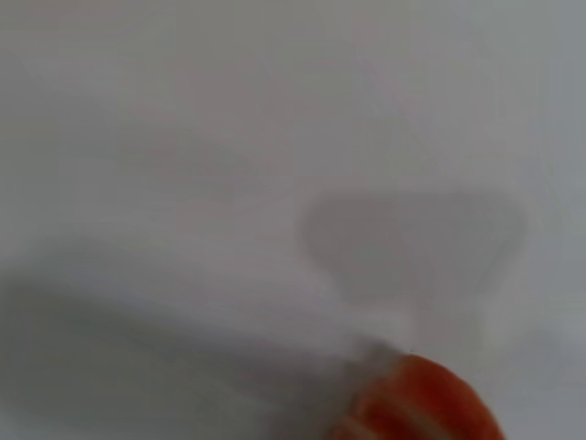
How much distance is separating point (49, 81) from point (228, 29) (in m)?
0.088

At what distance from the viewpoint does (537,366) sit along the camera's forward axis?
281 millimetres

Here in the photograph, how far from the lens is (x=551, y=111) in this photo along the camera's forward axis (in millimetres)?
296

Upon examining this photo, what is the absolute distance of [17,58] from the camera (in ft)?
0.865

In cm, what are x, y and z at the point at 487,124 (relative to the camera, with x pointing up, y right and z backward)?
(5.0, 9.8, -28.9)

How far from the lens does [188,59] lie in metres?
0.273

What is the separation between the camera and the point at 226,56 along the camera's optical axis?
27.5cm

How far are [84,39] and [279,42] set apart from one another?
0.093m

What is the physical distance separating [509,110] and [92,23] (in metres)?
0.214

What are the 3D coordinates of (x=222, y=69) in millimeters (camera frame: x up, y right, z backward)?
(75, -38, -274)

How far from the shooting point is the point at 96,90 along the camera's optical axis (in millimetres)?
266

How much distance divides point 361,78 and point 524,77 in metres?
0.088

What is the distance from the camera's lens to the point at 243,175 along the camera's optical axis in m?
0.271

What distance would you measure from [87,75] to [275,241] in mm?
119

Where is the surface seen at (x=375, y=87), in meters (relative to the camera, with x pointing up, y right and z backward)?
(0.068, 0.039, -0.285)

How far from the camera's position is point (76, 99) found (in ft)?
0.867

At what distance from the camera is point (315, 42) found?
0.281 m

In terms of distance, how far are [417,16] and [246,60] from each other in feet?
0.304
